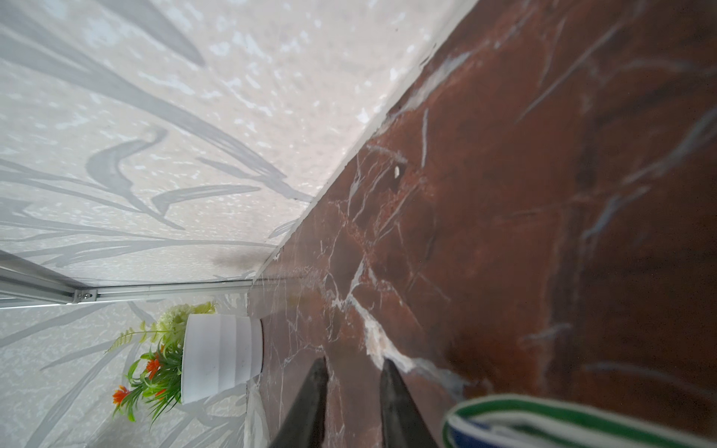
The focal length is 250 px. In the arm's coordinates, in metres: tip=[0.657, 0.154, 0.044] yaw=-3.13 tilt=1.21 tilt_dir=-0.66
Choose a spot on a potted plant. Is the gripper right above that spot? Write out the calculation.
Potted plant: pixel (221, 357)
Where the gripper would land: (407, 358)
Offset right in the picture ~ -0.374 m
Offset up in the picture ~ -0.095 m
Picture right, in the arm's axes = (cos(yaw), sin(yaw)) = (cos(-3.13), sin(-3.13)) = (-1.000, -0.012)
Picture up, in the arm's axes = (-sin(yaw), cos(yaw)) = (0.012, -1.000)
Move = offset right * picture right + offset up * picture up = -0.374 * (-1.000, -0.012) + (-0.095) * (0.012, -1.000) = (0.373, 0.099) m
Goal = tip + move = (0.657, 0.154) + (0.373, 0.099) = (1.030, 0.253) m
Distance to move = sqrt(0.373**2 + 0.099**2) = 0.386 m
Lined up (within 0.02 m)? 0.386 >= 0.02, so no
